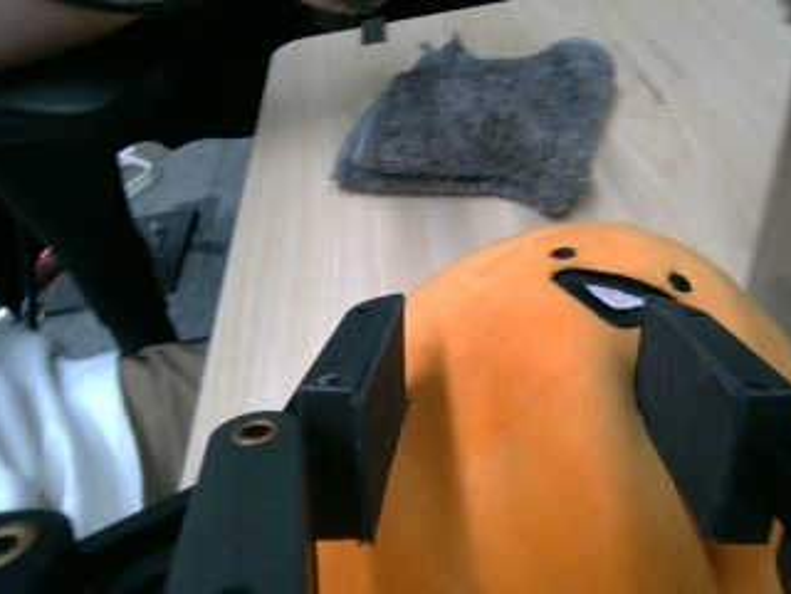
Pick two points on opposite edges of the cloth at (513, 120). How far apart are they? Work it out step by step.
True size ≈ 13.1 cm
Edges: (372, 104), (600, 131)
Apparent size = sqrt((600 - 372)^2 + (131 - 104)^2) = 230 px
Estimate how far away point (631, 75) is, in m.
0.360
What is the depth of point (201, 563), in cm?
4.8
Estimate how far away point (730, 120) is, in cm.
31.4
